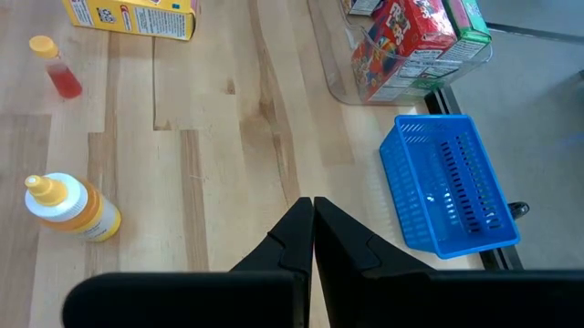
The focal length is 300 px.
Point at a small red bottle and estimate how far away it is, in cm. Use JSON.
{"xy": [66, 82], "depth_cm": 27.2}
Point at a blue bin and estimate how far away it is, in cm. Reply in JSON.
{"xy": [457, 223], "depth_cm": 36.2}
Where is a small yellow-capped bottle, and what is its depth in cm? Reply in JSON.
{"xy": [74, 210], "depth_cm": 17.9}
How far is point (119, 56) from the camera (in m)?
0.318
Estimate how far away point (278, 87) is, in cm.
36.4
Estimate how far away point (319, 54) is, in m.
0.404
